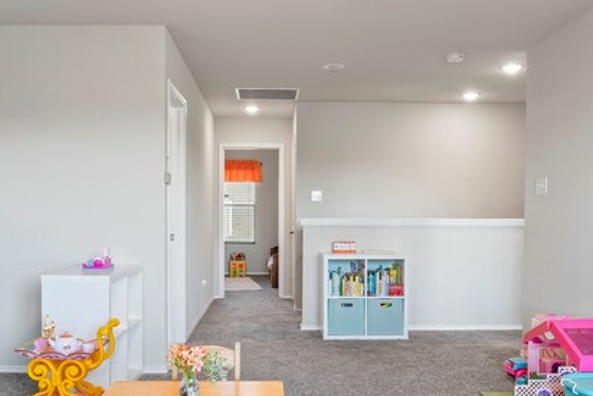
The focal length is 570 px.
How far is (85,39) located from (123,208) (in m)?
1.27

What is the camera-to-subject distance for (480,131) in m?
7.03

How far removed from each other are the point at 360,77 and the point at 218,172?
9.72 ft

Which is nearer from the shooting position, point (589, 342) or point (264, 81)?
point (589, 342)

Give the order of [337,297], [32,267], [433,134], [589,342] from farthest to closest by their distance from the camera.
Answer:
[433,134], [337,297], [32,267], [589,342]

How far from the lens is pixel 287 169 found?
8.26 metres

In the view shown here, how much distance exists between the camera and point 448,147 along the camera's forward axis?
698 centimetres

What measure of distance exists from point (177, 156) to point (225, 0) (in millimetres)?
1819

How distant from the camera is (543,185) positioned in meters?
4.51

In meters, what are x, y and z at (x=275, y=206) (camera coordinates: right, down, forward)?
(-0.42, 0.18, 11.28)

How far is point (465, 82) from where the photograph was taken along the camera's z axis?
5.98 m

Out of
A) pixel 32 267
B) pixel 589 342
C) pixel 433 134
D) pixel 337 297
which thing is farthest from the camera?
pixel 433 134

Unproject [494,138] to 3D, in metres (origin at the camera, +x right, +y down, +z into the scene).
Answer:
(2.39, -0.71, 7.05)

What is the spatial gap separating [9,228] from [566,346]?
12.6 feet

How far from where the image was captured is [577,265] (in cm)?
399

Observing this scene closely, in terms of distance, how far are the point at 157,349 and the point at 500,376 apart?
253 cm

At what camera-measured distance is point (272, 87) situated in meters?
6.16

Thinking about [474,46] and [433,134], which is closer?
[474,46]

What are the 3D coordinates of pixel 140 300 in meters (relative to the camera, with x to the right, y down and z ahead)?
(-1.14, 0.75, 4.08)

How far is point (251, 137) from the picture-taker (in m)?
8.07

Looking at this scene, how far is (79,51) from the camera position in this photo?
13.8 feet

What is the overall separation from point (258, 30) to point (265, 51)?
1.75 ft

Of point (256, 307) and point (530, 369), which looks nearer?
point (530, 369)
